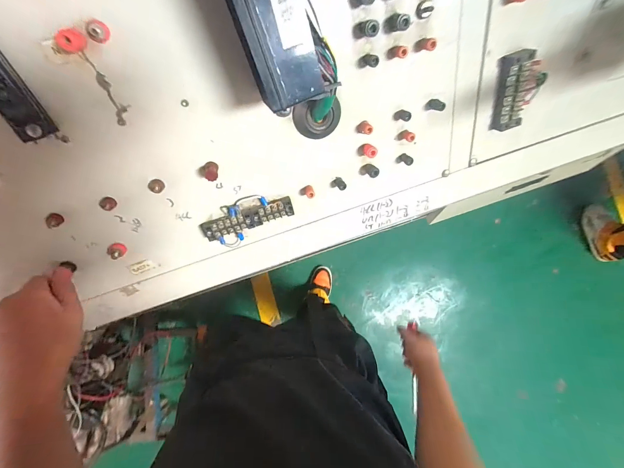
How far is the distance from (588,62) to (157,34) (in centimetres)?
53.2

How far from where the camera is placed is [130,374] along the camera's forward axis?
1184mm

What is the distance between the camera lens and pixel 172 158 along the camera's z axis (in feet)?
1.075

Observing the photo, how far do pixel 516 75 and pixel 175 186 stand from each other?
44.3cm

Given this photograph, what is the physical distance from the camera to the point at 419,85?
35.4 centimetres

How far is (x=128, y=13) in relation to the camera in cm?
25.2

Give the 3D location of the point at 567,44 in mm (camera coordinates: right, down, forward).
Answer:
(333, -247, 378)

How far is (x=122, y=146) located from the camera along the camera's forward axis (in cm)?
30.9

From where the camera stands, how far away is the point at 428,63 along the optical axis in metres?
0.340

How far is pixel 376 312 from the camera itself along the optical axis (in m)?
1.396

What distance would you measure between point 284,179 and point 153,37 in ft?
0.623

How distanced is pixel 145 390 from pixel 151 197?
1152 millimetres

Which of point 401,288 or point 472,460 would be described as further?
point 401,288

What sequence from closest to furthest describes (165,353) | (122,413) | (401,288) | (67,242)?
1. (67,242)
2. (122,413)
3. (165,353)
4. (401,288)

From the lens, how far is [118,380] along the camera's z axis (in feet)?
3.208

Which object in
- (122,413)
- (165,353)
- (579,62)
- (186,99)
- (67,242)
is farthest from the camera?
(165,353)

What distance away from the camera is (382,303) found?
140.3 centimetres

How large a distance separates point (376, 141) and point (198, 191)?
23.4 cm

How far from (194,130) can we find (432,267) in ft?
4.362

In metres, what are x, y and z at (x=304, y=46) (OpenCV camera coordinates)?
(-0.006, -0.148, 0.228)

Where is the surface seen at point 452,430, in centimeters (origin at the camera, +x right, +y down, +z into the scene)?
(21.1, 29.6, 43.6)

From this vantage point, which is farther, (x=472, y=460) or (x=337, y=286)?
(x=337, y=286)

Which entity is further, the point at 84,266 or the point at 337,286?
the point at 337,286
